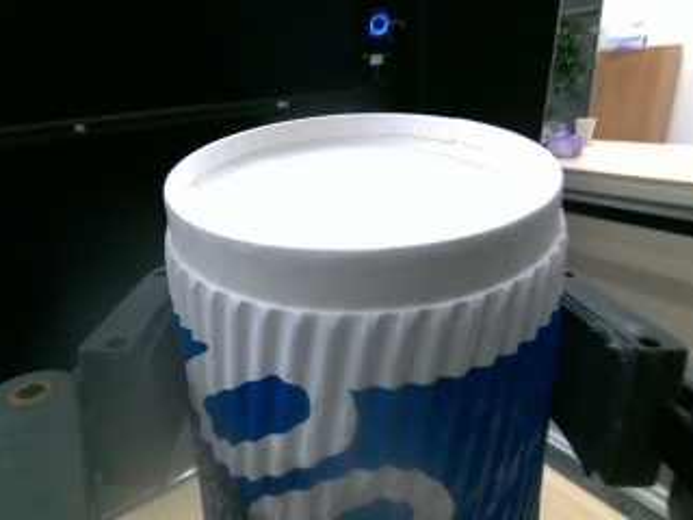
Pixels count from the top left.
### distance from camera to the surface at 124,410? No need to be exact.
roughly 7 cm

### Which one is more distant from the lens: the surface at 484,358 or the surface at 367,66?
the surface at 367,66

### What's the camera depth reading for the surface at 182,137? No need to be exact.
roughly 121 cm

